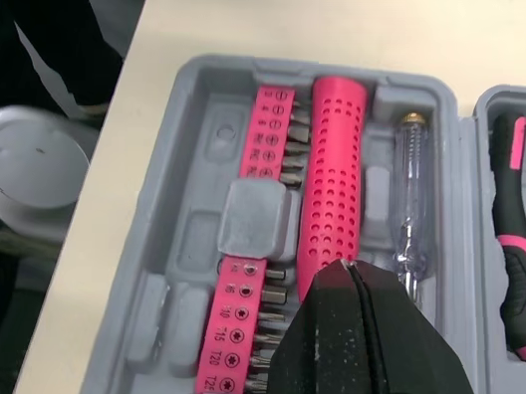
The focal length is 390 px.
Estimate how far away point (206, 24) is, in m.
0.200
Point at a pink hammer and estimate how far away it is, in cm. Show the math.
Position in the image: (335, 169)
Endpoints: (305, 187), (360, 192)
Apparent span = √((360 − 305)² + (192 − 187)²) = 55 px
True span ≈ 2.1 cm
Distance from the camera = focal length × true span ÷ apparent span = 390 × 2.1 ÷ 55 = 14.9 cm
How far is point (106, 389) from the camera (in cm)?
11.8
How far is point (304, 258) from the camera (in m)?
0.139
